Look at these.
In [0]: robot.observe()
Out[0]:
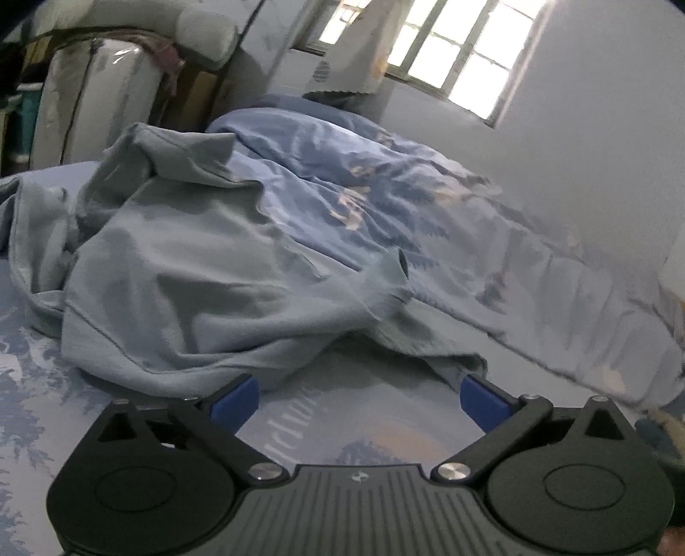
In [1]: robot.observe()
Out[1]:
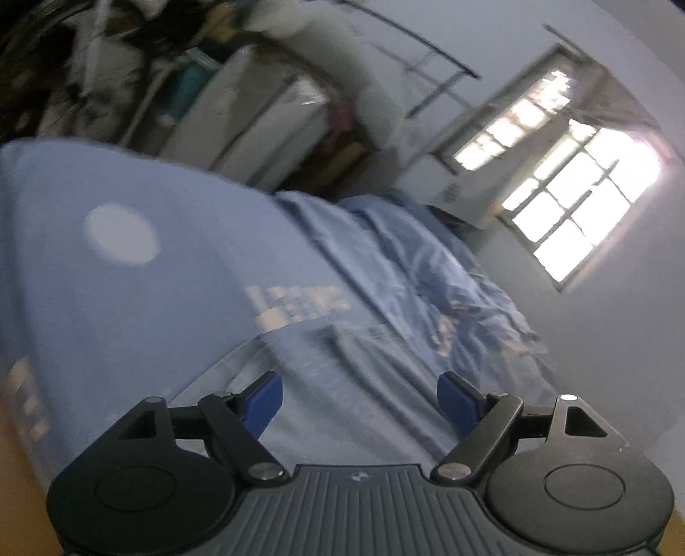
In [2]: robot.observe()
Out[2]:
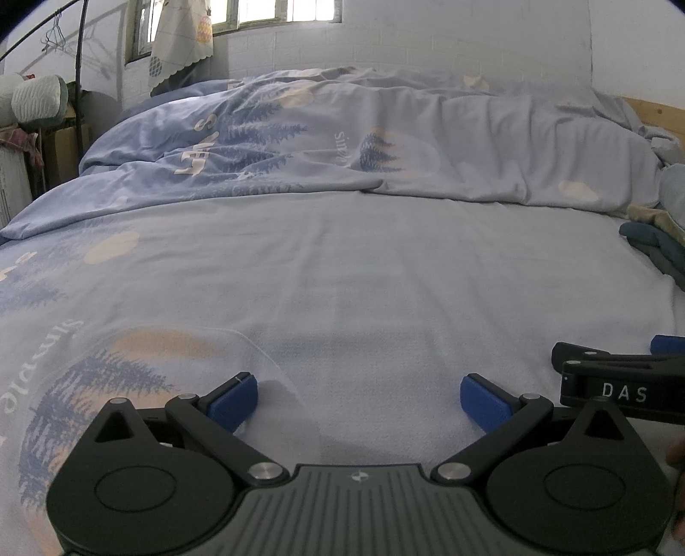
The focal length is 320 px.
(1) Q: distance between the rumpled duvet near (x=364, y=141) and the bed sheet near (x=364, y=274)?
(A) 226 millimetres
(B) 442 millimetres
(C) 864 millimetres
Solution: (B)
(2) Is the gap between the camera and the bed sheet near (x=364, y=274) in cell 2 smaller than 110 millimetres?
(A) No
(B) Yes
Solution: (A)
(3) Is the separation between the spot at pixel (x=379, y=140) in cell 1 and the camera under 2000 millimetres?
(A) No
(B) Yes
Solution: (B)
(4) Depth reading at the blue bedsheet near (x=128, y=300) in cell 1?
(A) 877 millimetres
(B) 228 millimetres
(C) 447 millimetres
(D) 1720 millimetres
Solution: (B)
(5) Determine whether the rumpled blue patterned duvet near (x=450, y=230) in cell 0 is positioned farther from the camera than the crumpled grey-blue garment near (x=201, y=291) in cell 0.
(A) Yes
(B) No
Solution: (A)
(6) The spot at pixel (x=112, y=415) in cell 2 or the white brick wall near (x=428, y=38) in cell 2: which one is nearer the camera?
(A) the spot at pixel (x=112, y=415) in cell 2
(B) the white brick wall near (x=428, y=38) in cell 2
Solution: (A)
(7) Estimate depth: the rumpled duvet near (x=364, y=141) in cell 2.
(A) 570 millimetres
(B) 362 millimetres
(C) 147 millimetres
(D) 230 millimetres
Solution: (A)
